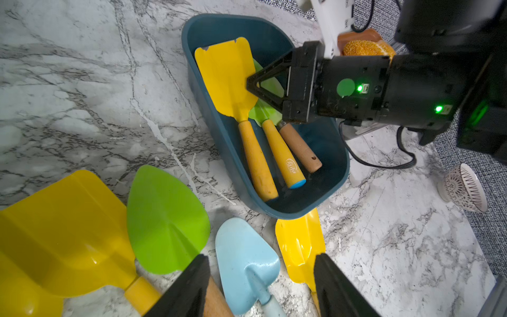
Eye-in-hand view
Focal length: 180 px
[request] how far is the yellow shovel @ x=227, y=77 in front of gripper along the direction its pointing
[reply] around 7.4 in
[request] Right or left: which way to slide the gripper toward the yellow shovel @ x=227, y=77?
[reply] left
